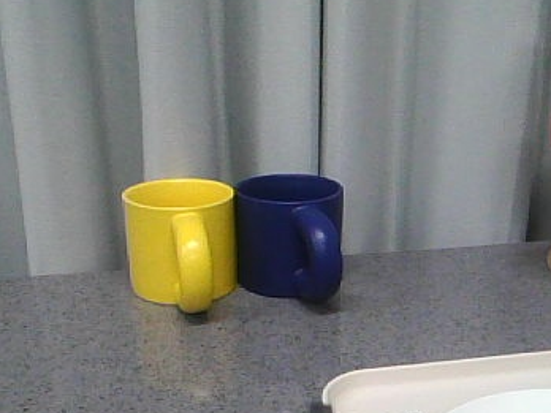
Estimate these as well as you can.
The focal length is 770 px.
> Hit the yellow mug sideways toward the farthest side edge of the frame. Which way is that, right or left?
right
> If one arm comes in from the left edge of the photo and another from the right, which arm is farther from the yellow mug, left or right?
right
